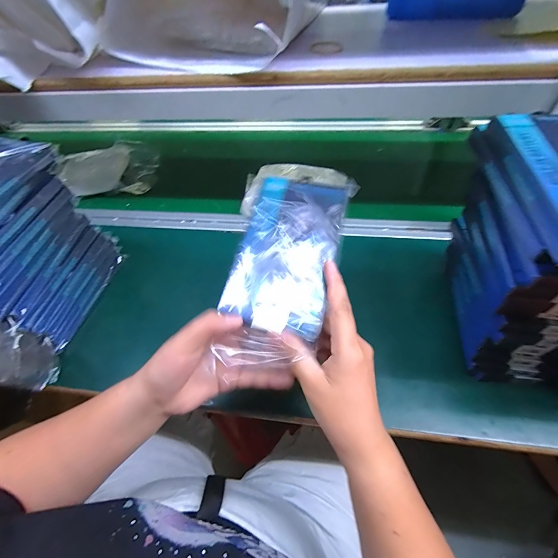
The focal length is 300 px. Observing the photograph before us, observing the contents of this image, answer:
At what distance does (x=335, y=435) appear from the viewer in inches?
9.22

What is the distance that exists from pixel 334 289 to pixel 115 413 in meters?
0.220

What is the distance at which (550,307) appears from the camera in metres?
0.249

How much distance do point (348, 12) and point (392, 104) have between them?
0.806 ft

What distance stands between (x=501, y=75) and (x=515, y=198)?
0.196m

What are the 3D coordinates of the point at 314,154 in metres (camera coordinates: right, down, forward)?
(0.085, -0.293, 0.705)

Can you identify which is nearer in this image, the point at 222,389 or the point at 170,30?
the point at 222,389

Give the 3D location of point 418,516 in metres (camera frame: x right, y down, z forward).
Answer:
(0.107, 0.183, 0.230)

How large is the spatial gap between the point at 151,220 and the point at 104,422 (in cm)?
40.1

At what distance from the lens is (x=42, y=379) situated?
0.386 metres

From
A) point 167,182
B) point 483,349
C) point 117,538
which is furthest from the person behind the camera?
point 167,182

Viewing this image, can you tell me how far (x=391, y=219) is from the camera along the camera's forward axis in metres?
0.541

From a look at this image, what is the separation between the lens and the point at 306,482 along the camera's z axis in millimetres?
449

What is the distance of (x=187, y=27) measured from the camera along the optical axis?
17.17 inches

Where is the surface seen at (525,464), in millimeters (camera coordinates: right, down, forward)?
(774, 585, 940)

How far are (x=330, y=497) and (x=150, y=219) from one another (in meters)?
0.554

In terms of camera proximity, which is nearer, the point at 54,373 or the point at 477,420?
the point at 477,420

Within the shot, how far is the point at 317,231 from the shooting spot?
298mm

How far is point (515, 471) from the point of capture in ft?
3.113

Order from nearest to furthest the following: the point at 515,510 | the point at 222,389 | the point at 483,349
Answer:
the point at 222,389, the point at 483,349, the point at 515,510

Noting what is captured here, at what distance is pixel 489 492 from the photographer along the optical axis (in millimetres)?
970

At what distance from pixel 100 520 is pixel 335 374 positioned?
0.194 meters

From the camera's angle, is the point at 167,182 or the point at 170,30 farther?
the point at 167,182
